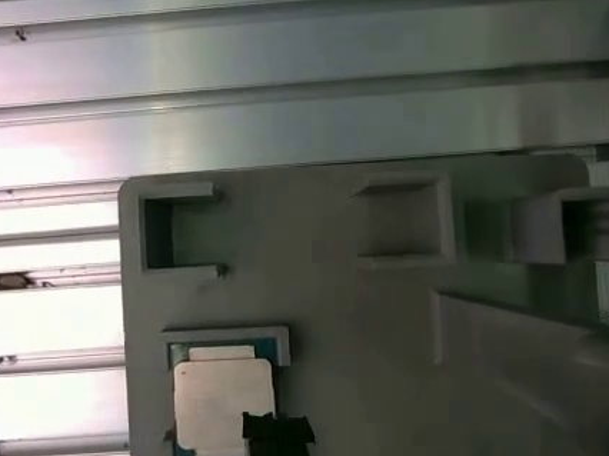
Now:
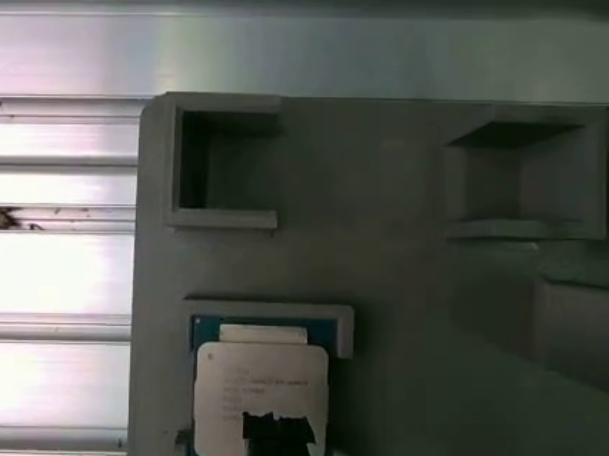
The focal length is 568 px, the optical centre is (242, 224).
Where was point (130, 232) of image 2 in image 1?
[118, 282]
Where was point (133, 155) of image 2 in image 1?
[115, 223]
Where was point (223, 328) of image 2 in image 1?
[192, 350]
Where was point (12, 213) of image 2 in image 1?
[28, 275]
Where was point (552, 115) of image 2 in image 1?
[412, 177]
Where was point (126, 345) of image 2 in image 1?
[122, 369]
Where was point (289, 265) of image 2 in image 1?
[240, 298]
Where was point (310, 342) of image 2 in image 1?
[257, 356]
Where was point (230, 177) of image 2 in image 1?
[190, 235]
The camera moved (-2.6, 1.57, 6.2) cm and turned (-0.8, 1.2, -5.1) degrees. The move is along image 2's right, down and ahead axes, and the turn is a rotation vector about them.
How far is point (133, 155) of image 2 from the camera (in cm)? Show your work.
Same point in image 1: (115, 223)
Lens distortion: small
With the camera's turn undone = (115, 223) rotated by (0.8, -1.2, 5.1) degrees = (103, 203)
Parallax in y = 203 - 155 = 48 px
Pixels from centre = 203 - 224 = -21 px
Depth = (focal length * move down - pixels from centre * move ahead) / parallax = (568 * 1.57 - (-21) * 6.2) / 48 = (891.76 - (-130.2)) / 48 = 1021.96 / 48 = 21.3 cm
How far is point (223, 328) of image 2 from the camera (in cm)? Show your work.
Same point in image 1: (192, 350)
Lens distortion: small
With the camera's turn undone = (192, 350) rotated by (0.8, -1.2, 5.1) degrees = (170, 337)
Parallax in x = 170 - 223 = -53 px
Pixels from centre = 170 - 242 = -72 px
Depth = (focal length * move right - pixels from centre * move ahead) / parallax = (568 * (-2.6) - (-72) * 6.2) / (-53) = (-1476.8 - (-446.4)) / (-53) = -1030.4 / (-53) = 19.4 cm
